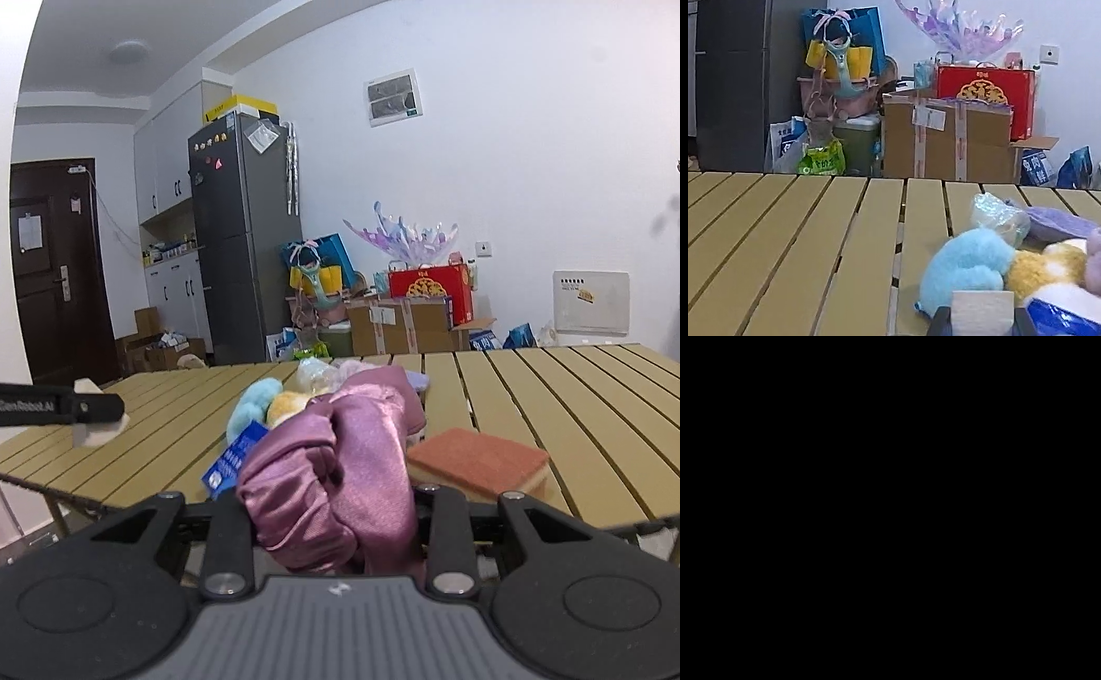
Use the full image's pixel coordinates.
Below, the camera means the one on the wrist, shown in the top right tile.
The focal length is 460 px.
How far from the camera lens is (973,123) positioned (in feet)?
5.510

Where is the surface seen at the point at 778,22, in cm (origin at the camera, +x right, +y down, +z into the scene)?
(-58.5, -70.7, 215.2)

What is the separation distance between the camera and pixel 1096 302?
0.296 m

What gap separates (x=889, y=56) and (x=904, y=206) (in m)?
1.836

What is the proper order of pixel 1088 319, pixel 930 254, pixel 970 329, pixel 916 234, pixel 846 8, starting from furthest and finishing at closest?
pixel 846 8, pixel 916 234, pixel 930 254, pixel 1088 319, pixel 970 329

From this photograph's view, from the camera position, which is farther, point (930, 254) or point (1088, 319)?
point (930, 254)

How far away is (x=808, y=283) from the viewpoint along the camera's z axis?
418 millimetres

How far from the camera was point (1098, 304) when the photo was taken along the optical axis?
11.58 inches

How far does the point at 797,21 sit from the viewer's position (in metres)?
2.280

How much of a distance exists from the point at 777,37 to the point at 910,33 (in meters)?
0.661

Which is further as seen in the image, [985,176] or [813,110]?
[813,110]

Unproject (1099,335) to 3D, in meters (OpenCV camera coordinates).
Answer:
(0.123, 0.102, 0.249)

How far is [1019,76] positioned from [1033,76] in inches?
3.66

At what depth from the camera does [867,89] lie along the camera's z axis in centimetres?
222.7

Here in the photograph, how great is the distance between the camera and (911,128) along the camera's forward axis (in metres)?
1.788

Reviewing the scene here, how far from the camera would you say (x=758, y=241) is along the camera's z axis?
0.506 meters

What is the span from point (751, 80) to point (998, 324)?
2.231m

